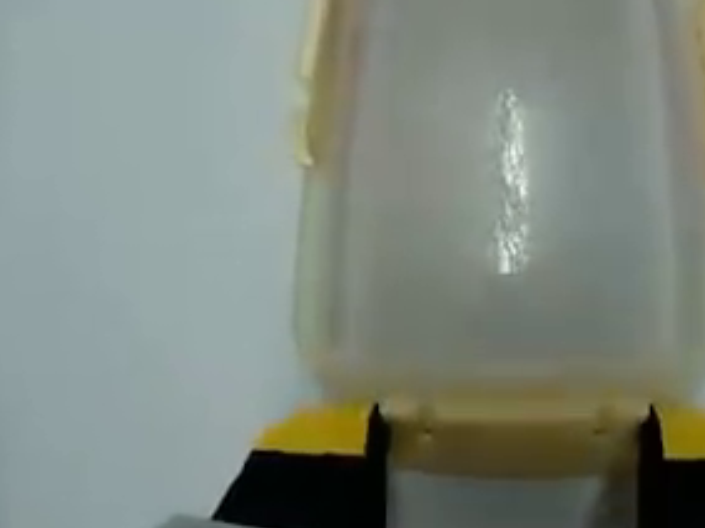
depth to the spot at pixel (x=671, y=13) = 12.2 cm.
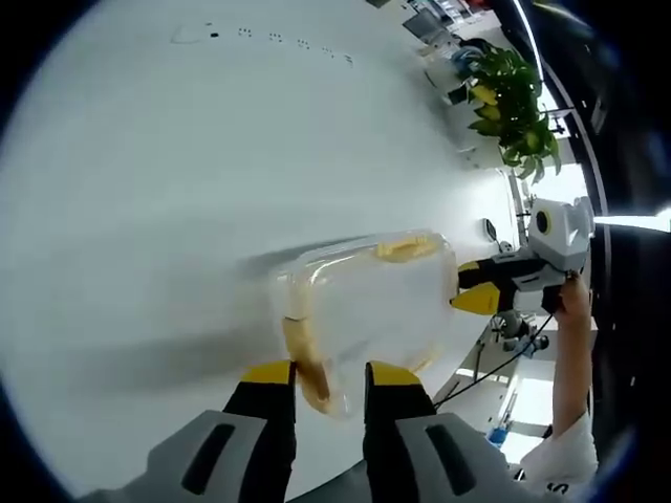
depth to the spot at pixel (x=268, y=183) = 17.3 cm.
